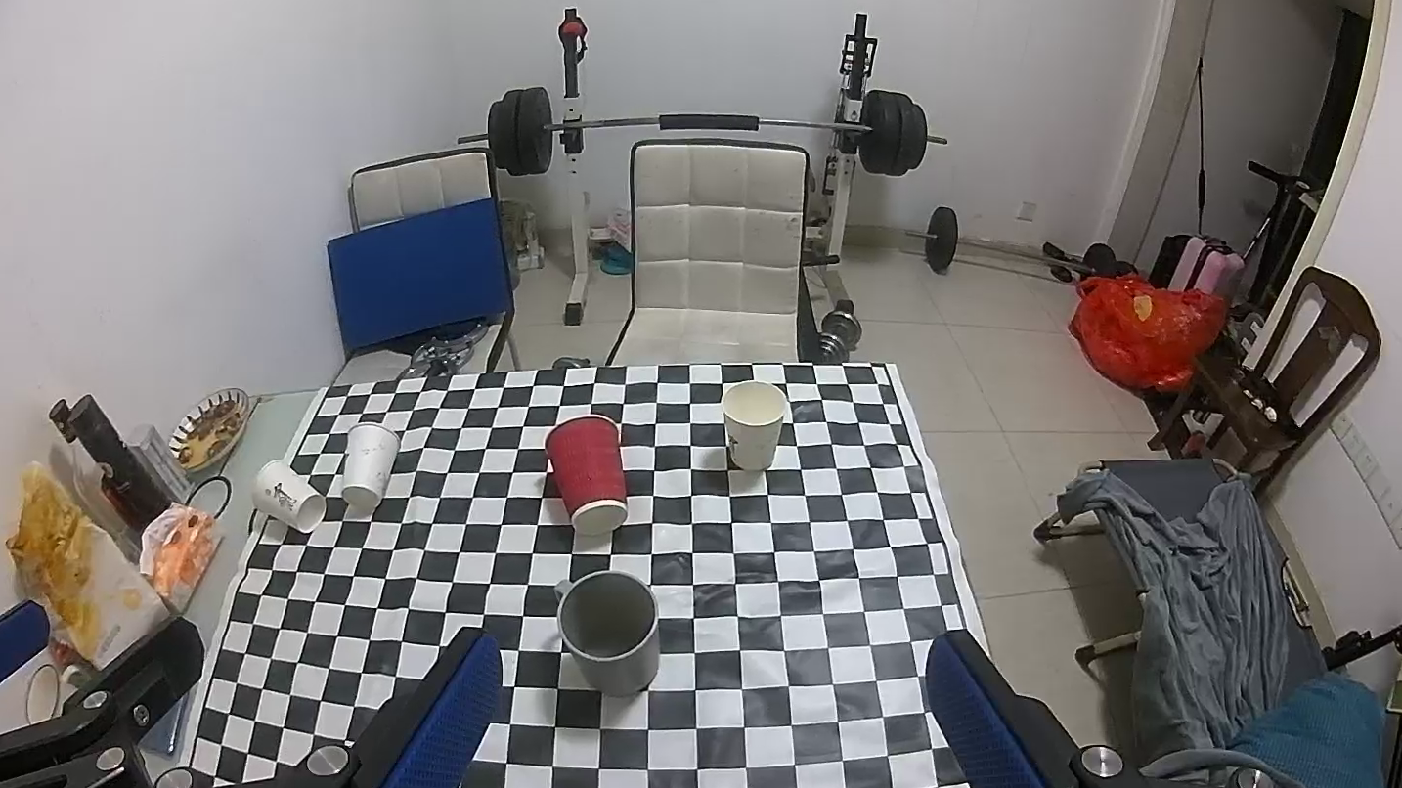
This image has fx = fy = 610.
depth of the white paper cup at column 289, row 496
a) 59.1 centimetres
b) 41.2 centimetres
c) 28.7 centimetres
a)
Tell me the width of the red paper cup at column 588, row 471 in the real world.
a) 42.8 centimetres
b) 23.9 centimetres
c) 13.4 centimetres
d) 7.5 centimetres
d)
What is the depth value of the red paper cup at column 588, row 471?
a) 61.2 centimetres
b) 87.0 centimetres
a)
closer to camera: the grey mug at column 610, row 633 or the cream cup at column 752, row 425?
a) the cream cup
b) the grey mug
b)
